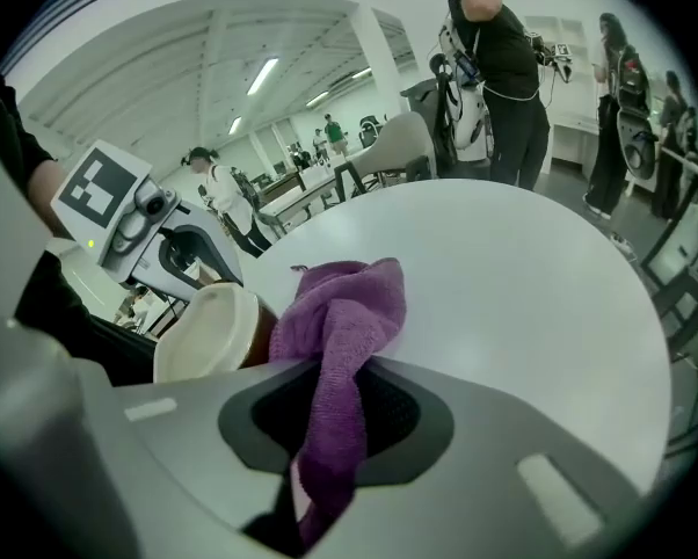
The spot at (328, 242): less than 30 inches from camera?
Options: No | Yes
Yes
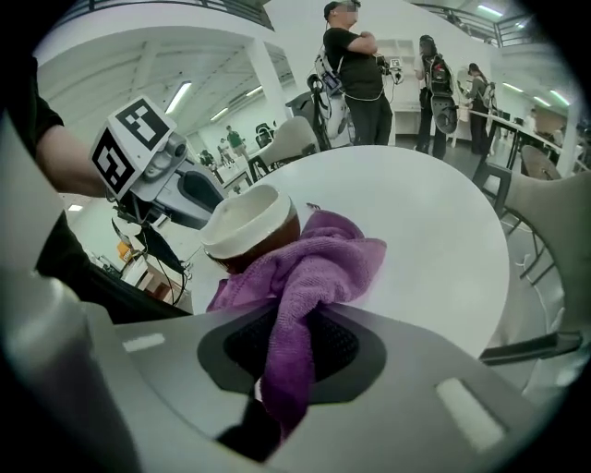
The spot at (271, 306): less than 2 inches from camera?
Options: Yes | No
No
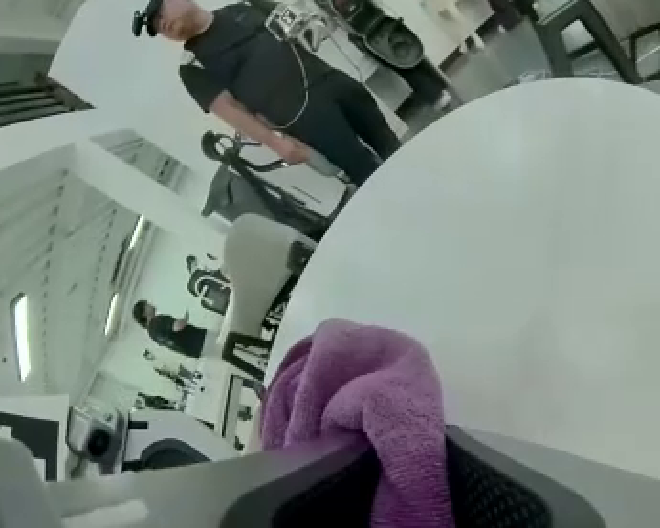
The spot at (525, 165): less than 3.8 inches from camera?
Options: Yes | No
No
